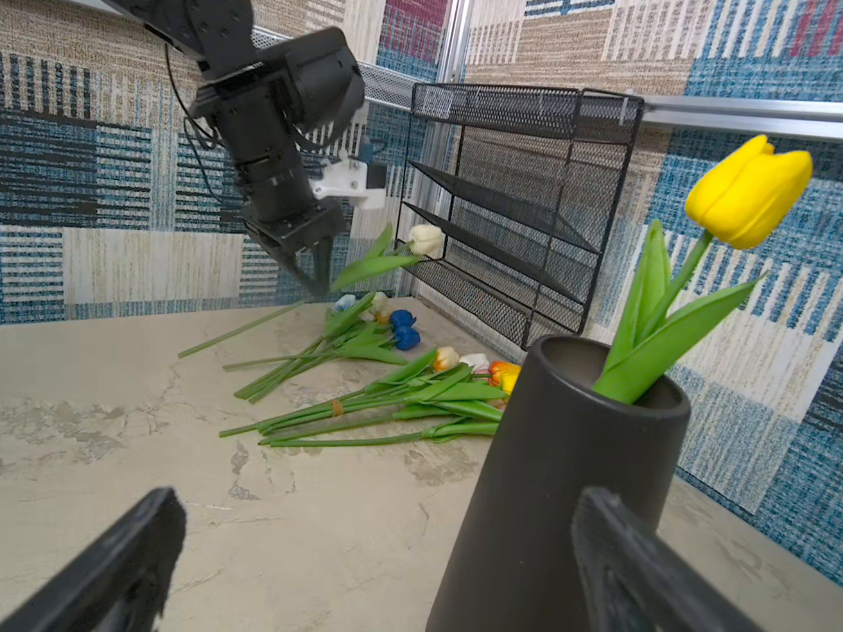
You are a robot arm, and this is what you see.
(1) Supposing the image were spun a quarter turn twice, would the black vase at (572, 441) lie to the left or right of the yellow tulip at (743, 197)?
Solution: right
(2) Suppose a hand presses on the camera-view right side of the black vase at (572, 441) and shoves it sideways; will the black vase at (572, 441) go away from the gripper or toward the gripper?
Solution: toward the gripper
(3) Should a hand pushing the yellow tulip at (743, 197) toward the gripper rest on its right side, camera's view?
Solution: yes
